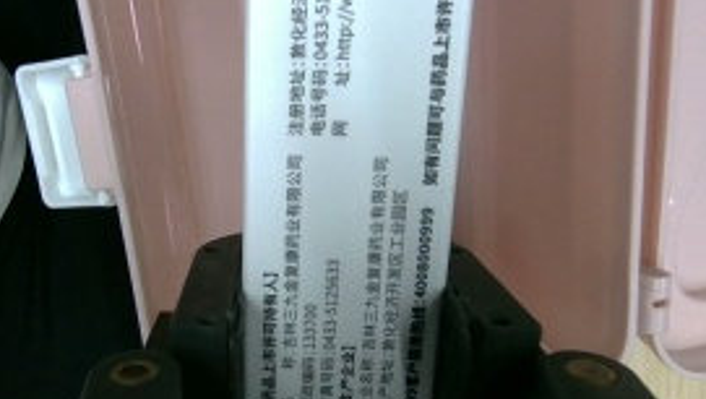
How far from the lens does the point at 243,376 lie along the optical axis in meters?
0.084

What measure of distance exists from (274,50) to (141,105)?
12.4 cm

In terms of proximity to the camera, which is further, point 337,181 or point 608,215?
point 608,215

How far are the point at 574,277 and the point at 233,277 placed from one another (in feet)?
0.536

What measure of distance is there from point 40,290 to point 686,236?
0.365 metres

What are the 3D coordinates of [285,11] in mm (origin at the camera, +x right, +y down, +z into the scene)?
(-9, -24, 75)

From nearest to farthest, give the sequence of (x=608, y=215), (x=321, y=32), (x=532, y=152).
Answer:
(x=321, y=32) < (x=608, y=215) < (x=532, y=152)

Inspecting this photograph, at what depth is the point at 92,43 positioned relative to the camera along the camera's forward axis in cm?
14.8

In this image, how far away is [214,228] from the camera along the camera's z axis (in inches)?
11.43

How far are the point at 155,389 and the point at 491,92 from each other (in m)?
0.242

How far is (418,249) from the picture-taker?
8.4 centimetres

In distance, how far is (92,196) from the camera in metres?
0.175

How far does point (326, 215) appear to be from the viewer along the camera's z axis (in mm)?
81

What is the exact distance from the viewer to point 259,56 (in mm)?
76

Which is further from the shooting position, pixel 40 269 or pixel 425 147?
pixel 40 269

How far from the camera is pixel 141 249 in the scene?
0.167 meters

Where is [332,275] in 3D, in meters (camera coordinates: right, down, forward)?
(-0.003, 0.011, 0.083)

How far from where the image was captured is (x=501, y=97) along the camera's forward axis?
26.8 cm

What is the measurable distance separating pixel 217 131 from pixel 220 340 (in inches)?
8.83

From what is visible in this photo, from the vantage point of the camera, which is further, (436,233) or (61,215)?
(61,215)

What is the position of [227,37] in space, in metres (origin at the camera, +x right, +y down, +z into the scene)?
(-0.061, -0.078, 0.275)

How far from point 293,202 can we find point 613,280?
0.498 feet

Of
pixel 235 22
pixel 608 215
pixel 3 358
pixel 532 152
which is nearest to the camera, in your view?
pixel 608 215
